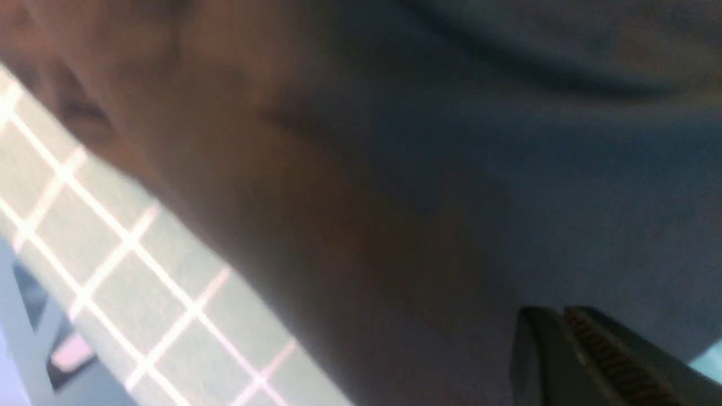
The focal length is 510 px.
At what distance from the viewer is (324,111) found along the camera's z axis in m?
0.23

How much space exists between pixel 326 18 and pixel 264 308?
5.60 inches

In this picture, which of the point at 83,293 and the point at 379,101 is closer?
the point at 379,101

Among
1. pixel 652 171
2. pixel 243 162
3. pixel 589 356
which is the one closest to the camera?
pixel 589 356

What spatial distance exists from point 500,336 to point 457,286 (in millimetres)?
29

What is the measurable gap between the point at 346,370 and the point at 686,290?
15.0cm

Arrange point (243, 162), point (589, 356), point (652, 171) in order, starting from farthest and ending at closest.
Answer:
point (243, 162), point (652, 171), point (589, 356)

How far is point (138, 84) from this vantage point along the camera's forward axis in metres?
0.25

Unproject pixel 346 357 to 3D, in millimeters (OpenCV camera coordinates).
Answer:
(-12, 69, 244)

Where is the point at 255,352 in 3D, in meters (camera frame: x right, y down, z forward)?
(-0.059, 0.071, 0.261)

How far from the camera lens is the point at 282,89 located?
0.23m

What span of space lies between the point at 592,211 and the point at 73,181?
26.0 cm

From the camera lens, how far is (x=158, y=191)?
26.3 cm

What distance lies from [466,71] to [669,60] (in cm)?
7.8

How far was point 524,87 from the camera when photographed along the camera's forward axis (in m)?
0.21

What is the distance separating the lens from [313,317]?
0.806ft

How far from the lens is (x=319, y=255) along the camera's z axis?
241 millimetres

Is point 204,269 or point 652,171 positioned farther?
point 204,269

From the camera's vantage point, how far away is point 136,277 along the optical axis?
0.27 m

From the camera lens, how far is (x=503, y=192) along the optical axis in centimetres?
22.0

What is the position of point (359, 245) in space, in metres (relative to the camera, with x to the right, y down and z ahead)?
(-0.005, 0.015, 0.235)

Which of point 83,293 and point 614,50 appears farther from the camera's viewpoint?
point 83,293
